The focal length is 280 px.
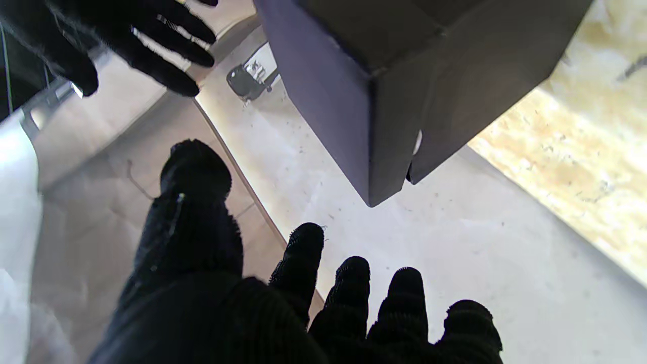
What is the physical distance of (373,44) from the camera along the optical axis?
10.9cm

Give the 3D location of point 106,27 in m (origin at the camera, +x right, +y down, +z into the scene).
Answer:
(-0.168, -0.125, 0.213)

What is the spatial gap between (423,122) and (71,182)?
855 millimetres

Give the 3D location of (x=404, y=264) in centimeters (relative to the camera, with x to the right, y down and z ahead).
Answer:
(11.5, 10.7, 37.7)

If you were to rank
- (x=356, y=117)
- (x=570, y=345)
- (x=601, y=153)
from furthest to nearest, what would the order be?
(x=570, y=345)
(x=601, y=153)
(x=356, y=117)

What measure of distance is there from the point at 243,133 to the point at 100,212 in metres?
0.368

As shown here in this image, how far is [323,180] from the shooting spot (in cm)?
47.3

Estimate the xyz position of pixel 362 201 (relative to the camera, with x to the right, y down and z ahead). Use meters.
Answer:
(0.066, 0.024, 0.434)

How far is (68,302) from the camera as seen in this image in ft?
1.676

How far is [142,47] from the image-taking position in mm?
232

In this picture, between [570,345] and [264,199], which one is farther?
[264,199]

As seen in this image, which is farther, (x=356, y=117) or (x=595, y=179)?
(x=595, y=179)

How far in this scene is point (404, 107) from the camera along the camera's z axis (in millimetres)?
131

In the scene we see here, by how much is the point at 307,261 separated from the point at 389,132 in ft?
0.258

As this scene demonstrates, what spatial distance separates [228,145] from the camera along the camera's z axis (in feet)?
1.942

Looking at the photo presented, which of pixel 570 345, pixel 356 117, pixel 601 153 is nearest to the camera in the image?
pixel 356 117

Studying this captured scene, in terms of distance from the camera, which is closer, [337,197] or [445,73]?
[445,73]

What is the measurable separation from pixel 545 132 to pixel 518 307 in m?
0.207

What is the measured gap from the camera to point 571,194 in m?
0.303

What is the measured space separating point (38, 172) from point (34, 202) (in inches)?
3.90

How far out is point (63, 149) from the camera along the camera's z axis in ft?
2.414

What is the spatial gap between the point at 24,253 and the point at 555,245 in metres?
0.981

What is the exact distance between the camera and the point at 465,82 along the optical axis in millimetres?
147
